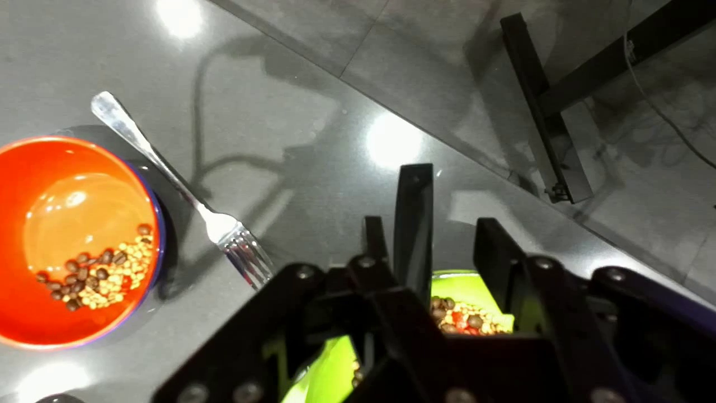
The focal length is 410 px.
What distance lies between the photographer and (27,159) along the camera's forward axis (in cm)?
28.0

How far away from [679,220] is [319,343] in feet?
5.019

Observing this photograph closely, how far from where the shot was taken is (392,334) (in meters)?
0.087

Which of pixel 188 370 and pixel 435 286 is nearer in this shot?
pixel 188 370

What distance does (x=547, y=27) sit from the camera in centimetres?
128.2

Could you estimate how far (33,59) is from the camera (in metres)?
0.330

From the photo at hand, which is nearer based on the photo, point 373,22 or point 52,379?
point 52,379

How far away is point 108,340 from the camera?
0.315 m

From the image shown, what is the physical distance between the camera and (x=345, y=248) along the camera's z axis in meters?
0.324

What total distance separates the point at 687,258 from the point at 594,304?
1.503m

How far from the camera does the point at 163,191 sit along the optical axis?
325 mm

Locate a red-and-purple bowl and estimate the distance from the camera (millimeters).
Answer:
(84, 224), 310 millimeters

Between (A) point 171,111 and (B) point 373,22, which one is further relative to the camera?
(B) point 373,22

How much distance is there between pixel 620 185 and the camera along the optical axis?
127.2 centimetres

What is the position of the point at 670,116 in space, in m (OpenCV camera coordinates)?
(0.991, -0.272, 1.303)

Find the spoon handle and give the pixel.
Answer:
(413, 235)

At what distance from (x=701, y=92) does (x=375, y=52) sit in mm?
1048

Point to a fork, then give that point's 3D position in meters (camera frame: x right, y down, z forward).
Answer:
(174, 176), at (-0.145, -0.020, 0.323)

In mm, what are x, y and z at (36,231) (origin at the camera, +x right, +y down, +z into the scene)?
(-241, 22, 308)

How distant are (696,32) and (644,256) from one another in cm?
80.4
